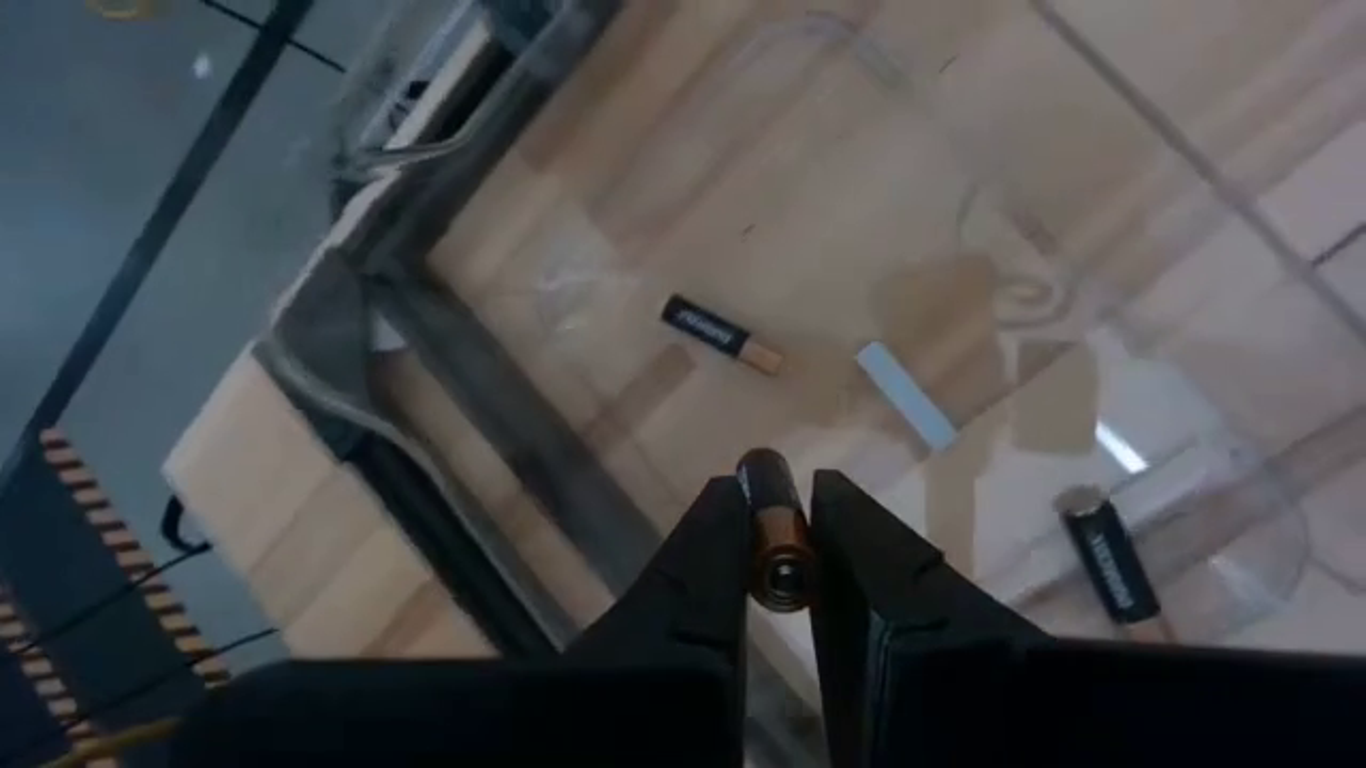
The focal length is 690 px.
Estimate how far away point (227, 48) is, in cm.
131.5
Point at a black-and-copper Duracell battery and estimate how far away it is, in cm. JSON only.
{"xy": [686, 316], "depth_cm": 22.3}
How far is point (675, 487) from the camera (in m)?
0.24
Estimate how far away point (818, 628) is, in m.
0.08
